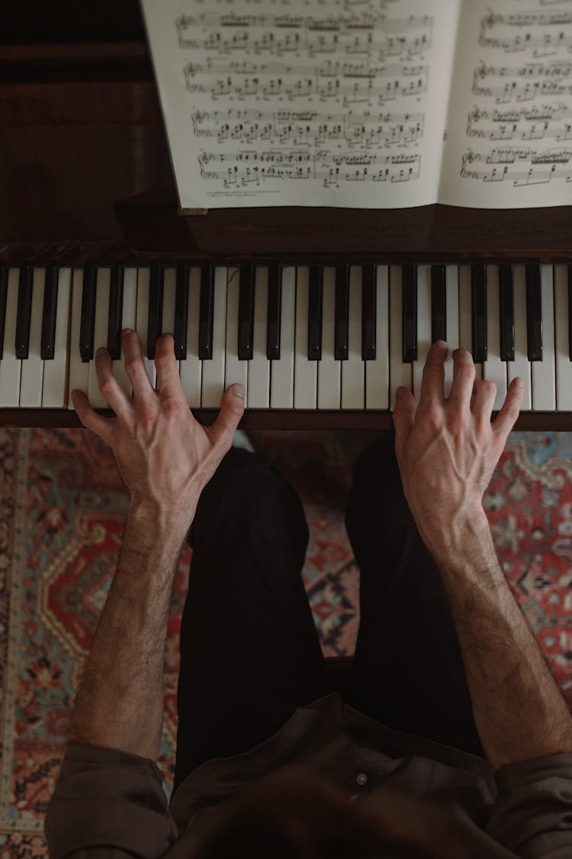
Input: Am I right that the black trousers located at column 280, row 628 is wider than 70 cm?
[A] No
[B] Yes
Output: A
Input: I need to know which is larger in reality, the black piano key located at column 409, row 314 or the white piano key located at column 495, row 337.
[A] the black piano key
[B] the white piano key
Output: B
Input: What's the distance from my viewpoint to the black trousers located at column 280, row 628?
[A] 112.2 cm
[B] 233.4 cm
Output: A
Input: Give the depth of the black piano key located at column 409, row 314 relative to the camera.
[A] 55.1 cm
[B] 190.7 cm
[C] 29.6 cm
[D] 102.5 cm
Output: D
